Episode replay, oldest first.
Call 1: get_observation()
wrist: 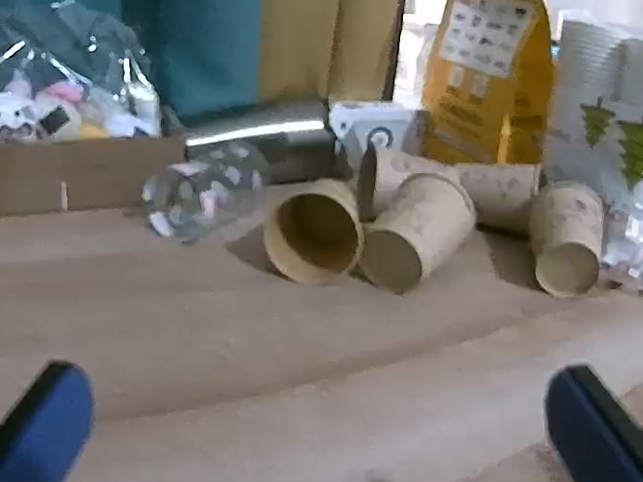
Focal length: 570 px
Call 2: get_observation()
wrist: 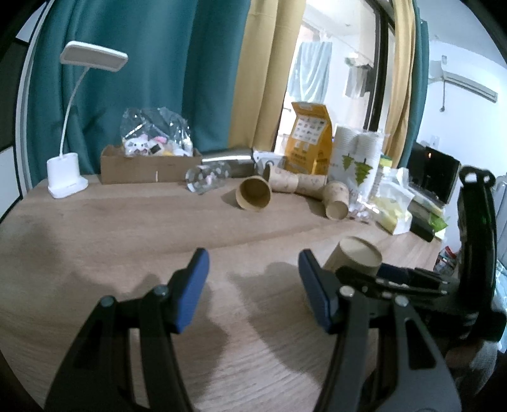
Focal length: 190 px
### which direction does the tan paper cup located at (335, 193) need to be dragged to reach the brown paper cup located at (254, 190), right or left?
left

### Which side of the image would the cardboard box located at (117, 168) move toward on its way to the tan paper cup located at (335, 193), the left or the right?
right

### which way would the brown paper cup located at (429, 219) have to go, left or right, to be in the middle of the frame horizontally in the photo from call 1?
left

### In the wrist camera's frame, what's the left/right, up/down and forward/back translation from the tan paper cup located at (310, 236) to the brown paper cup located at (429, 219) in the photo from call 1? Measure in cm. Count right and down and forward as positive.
[+9.0, -1.3, -1.4]

